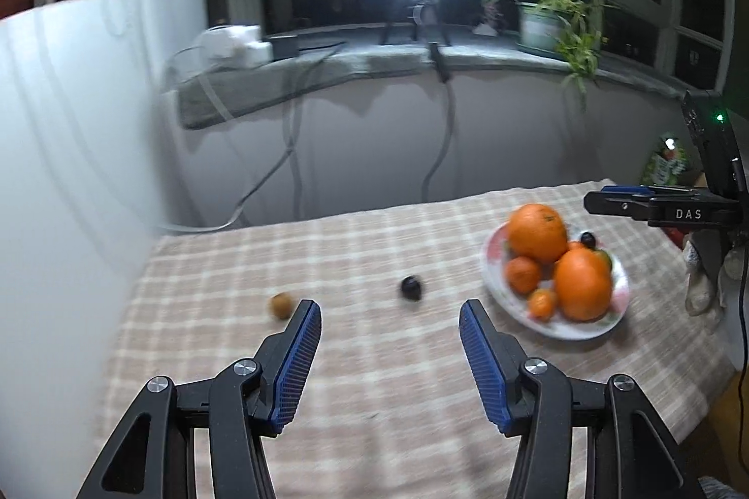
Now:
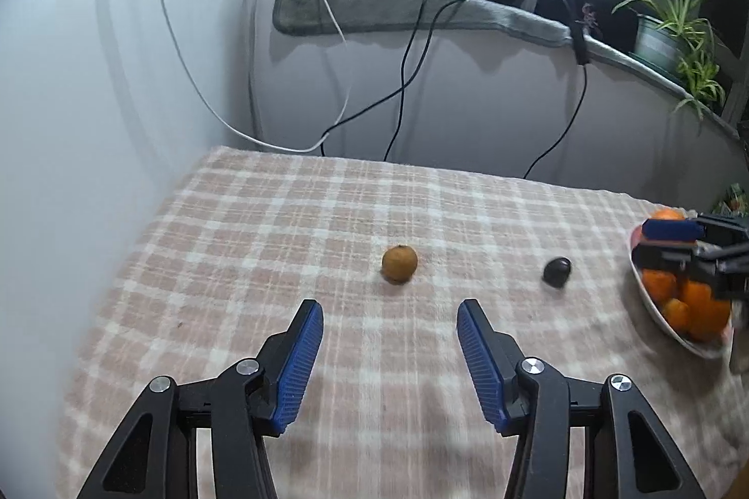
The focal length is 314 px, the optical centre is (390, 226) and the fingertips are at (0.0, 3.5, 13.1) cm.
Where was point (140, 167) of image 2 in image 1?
[109, 269]
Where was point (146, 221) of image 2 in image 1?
[124, 306]
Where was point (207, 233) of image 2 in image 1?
[163, 307]
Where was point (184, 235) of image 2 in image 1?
[149, 311]
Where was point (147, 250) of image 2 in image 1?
[127, 326]
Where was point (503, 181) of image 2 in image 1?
[379, 215]
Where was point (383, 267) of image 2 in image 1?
[273, 310]
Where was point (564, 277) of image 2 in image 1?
[418, 291]
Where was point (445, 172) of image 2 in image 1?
[326, 220]
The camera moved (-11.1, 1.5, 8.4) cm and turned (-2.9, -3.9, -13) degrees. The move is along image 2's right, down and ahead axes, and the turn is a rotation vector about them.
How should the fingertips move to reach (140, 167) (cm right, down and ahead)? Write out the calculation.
Match in image 1: (109, 269)
Lens distortion: too large to triangulate
Depth ≈ 21.2 cm
Right of the camera ≈ -22.5 cm
Down from the camera ≈ -5.4 cm
Offset = (right, down, depth) − fingertips = (-22.5, -5.4, 21.2) − (0.0, 3.5, 13.1) = (-22.5, -8.9, 8.1) cm
Between the fingers? no
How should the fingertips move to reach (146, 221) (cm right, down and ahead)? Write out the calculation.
Match in image 1: (124, 306)
Lens distortion: too large to triangulate
Depth ≈ 22.7 cm
Right of the camera ≈ -22.8 cm
Down from the camera ≈ -0.5 cm
Offset = (right, down, depth) − fingertips = (-22.8, -0.5, 22.7) − (0.0, 3.5, 13.1) = (-22.8, -4.0, 9.6) cm
Between the fingers? no
